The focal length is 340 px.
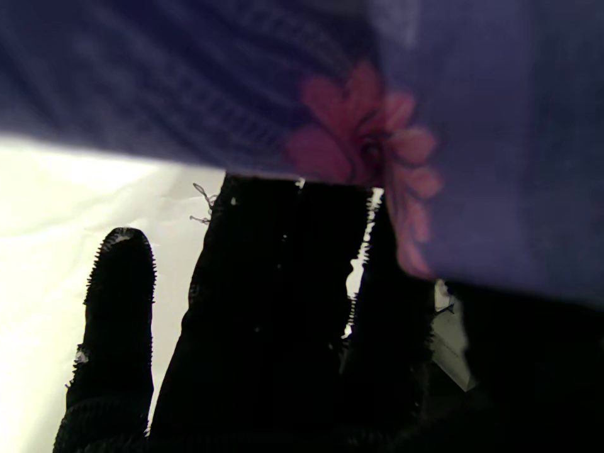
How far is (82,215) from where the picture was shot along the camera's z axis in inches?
21.44

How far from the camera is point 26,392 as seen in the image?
59.4 cm

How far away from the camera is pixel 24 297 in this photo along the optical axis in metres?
0.534

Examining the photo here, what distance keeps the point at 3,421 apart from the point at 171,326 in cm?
34.3

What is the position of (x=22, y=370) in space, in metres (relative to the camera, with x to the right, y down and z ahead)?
(-0.515, 0.267, 0.574)

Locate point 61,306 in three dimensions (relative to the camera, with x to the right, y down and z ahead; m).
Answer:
(-0.441, 0.146, 0.584)

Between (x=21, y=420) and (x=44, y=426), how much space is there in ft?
0.187

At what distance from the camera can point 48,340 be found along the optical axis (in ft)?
1.949

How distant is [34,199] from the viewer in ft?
1.586

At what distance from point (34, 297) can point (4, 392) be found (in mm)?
197

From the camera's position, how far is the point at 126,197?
587mm

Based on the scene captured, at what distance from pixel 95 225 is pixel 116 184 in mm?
83

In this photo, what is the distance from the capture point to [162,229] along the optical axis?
2.129 ft

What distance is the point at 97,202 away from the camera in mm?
555

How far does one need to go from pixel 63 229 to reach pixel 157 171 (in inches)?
7.29

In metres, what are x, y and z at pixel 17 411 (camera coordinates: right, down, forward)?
(-0.542, 0.354, 0.592)

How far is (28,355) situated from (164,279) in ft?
0.905

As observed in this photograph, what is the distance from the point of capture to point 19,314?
538mm
